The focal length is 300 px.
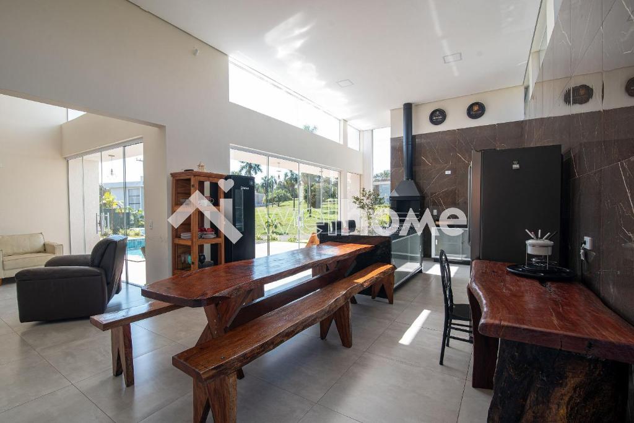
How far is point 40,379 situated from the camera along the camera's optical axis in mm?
2148

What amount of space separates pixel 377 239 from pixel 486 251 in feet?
5.40

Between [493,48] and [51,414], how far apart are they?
6.65m

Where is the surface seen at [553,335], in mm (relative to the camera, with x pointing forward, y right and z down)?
(1032, 818, 428)

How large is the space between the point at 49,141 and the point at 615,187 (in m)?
8.22

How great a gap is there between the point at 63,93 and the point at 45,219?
401 centimetres

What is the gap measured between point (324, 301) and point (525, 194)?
1.74 meters

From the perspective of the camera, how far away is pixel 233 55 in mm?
5004

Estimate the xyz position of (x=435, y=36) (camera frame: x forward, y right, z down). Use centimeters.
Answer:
(452, 179, -264)

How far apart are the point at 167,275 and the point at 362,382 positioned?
317 cm

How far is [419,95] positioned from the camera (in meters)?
6.82

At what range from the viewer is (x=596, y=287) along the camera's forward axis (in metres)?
1.53

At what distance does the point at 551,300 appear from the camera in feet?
4.54

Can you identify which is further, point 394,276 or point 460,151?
point 460,151

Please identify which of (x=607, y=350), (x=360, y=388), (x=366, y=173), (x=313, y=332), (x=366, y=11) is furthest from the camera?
(x=366, y=173)

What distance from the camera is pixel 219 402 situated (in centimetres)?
149

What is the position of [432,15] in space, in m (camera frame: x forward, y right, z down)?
(4.02, 1.55, -2.64)

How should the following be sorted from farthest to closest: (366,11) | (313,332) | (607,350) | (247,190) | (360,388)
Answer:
(247,190)
(366,11)
(313,332)
(360,388)
(607,350)

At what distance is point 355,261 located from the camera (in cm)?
383

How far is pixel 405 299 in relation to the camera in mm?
3930

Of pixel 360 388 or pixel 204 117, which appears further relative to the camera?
pixel 204 117

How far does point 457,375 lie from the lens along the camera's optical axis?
218 centimetres

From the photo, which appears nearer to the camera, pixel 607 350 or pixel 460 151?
pixel 607 350
